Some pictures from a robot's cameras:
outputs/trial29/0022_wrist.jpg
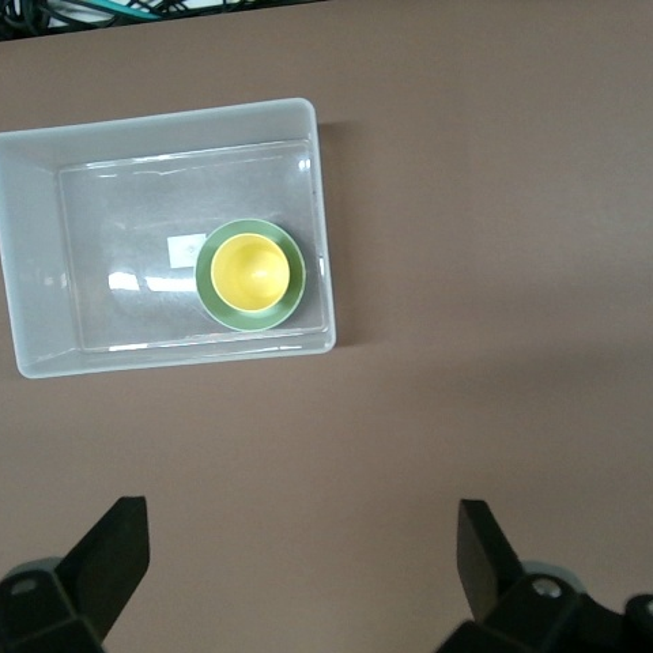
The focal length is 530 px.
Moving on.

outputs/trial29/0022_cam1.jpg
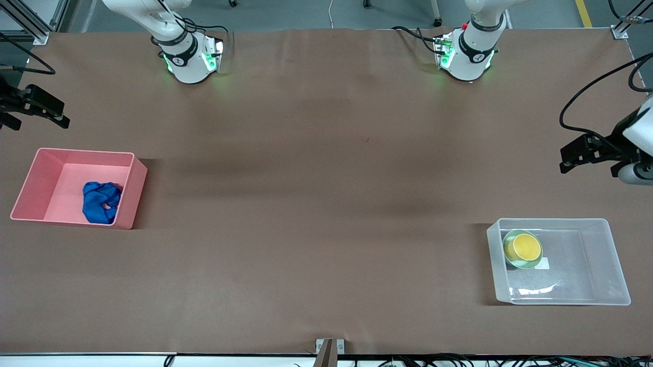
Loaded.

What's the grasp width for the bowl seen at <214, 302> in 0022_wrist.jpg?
0.120 m
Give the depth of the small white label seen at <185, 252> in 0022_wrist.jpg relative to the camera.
0.610 m
